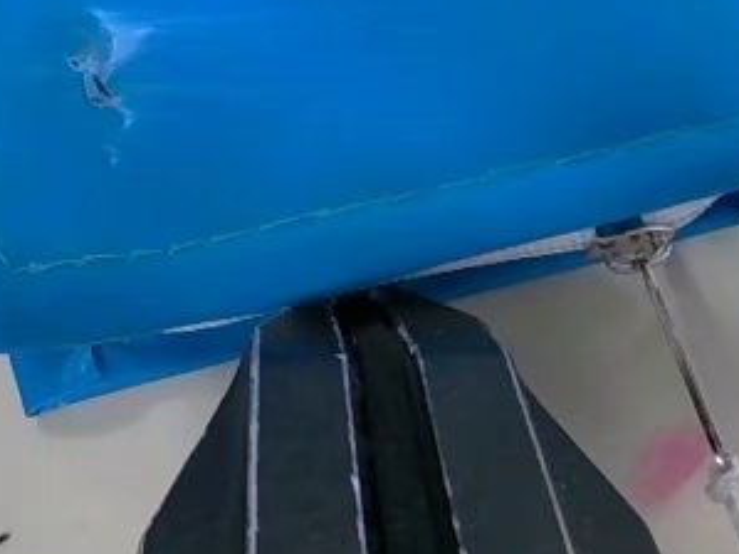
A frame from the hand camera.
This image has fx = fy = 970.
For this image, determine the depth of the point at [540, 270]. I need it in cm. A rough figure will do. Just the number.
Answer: 10
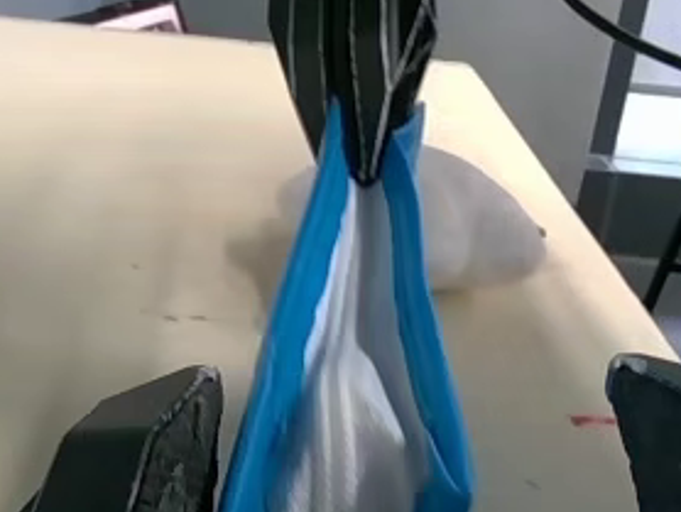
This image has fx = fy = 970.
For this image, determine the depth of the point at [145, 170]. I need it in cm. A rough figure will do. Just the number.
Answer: 41
